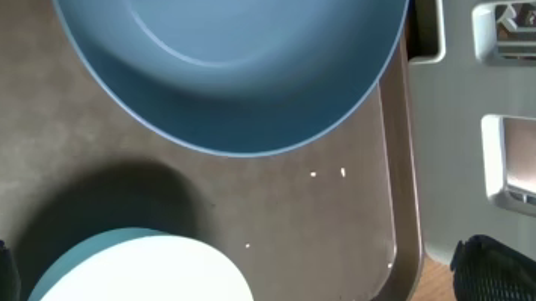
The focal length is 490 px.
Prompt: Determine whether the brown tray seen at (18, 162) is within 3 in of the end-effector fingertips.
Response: No.

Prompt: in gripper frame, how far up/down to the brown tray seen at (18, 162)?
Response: 2.4 in down.

